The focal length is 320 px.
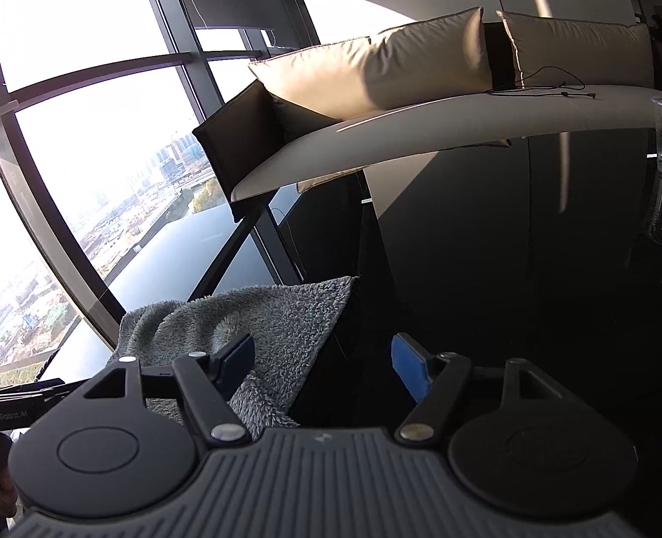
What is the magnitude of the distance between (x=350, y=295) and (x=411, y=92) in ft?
3.640

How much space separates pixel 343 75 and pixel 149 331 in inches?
45.15

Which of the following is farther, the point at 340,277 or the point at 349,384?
the point at 340,277

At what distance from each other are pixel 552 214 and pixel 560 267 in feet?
0.260

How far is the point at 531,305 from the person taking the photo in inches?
7.35

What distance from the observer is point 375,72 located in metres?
1.042

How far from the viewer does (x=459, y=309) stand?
0.684ft

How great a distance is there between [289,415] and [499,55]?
1.545 metres

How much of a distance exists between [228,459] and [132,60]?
2.025 m

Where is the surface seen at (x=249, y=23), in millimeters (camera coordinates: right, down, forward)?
(-810, -2476, 2451)

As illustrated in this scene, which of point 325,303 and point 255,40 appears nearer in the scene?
point 325,303

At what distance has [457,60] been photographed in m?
0.983

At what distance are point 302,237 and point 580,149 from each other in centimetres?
42.1

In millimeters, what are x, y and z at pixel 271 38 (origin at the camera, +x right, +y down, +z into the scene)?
(-704, -2751, 3062)

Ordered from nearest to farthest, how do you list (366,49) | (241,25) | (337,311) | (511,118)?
(337,311)
(511,118)
(366,49)
(241,25)

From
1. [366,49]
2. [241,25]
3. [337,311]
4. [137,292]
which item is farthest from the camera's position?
[241,25]

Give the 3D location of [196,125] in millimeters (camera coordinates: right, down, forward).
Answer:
(-973, -1040, 2010)

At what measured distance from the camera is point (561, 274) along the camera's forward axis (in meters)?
0.196

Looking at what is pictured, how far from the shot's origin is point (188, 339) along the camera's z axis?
0.260 m

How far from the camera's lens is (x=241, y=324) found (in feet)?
0.848

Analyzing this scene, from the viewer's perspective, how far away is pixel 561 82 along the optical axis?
3.038 ft

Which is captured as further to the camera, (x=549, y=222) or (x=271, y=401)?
(x=549, y=222)

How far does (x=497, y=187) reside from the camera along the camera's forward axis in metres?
0.319
